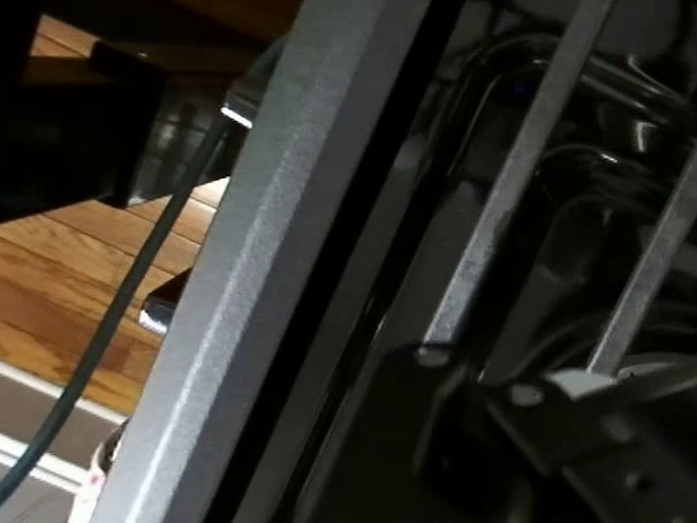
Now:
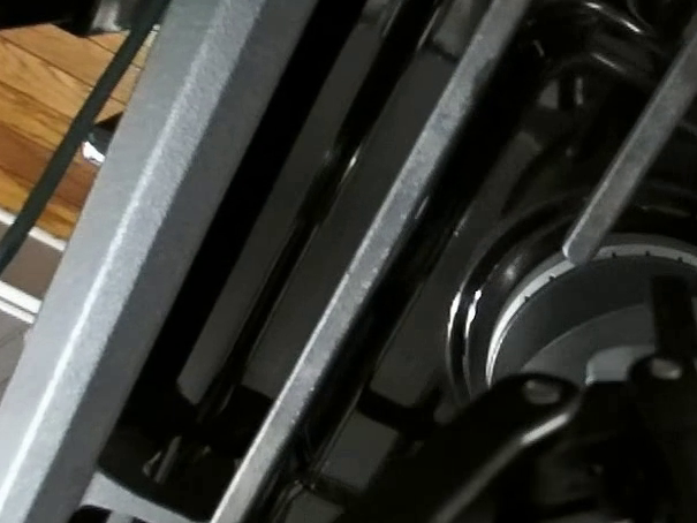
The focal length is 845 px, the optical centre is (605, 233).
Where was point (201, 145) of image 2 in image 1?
[255, 308]
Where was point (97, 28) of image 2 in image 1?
[135, 199]
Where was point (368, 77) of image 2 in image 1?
[398, 233]
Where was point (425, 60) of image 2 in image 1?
[448, 213]
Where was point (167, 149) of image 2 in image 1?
[225, 313]
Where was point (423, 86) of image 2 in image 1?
[447, 236]
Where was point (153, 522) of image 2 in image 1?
out of view
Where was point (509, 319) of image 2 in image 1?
hidden
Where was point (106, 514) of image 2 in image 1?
out of view
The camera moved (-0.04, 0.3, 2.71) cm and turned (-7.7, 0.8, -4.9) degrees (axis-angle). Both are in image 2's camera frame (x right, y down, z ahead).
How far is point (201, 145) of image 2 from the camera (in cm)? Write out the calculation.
Match in image 1: (255, 308)
Lens distortion: small
Corrected for the turn = (255, 308) rotated by (7.7, -0.8, 4.9) degrees = (241, 164)
Shift in x = 241 - 201 = 40 px
Pixels from centre = 241 - 605 = -364 px
Depth = (focal length * move right - pixels from centre * move ahead) / shift = (845 * (-0.04) - (-364) * 2.71) / 40 = (-33.8 - (-986.44)) / 40 = 952.64 / 40 = 23.8 cm
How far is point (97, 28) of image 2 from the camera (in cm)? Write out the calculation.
Match in image 1: (135, 199)
Lens distortion: small
Corrected for the turn = (135, 199) rotated by (7.7, -0.8, 4.9) degrees = (120, 41)
Shift in x = 120 - 97 = 23 px
Pixels from centre = 120 - 605 = -485 px
Depth = (focal length * move right - pixels from centre * move ahead) / shift = (845 * (-0.04) - (-485) * 2.71) / 23 = (-33.8 - (-1314.35)) / 23 = 1280.55 / 23 = 55.7 cm
